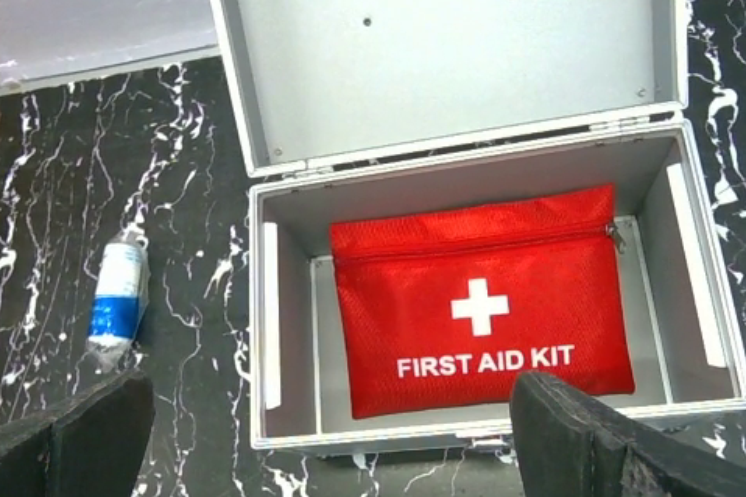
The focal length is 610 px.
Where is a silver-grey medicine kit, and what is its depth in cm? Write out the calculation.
Pixel: (464, 58)
Edges: (250, 200), (695, 154)
Size in the image = √((695 − 250)² + (200 − 154)²) = 447 px
True size ≈ 25.0 cm
Distance from the camera = focal length × true size / size in the image = 610 × 25.0 / 447 = 34.1 cm
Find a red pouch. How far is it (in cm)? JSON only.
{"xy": [480, 307], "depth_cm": 39.8}
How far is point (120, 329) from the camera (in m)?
0.48
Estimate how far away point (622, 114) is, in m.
0.34
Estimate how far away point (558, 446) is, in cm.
11.5
